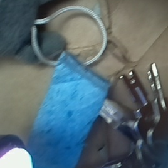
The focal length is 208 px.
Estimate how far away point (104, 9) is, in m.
0.11
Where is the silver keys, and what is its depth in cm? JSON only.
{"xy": [140, 108], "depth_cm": 11.8}
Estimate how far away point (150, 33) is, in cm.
11.7
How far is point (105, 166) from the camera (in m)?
0.12
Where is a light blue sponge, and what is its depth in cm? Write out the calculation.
Position in the image: (67, 126)
Edge pixels: (35, 120), (84, 140)
Size in the image = √((84 − 35)² + (140 − 120)²) = 53 px
Physical size ≈ 2.4 cm
Distance from the camera = focal length × physical size ÷ size in the image = 208 × 2.4 ÷ 53 = 9.4 cm
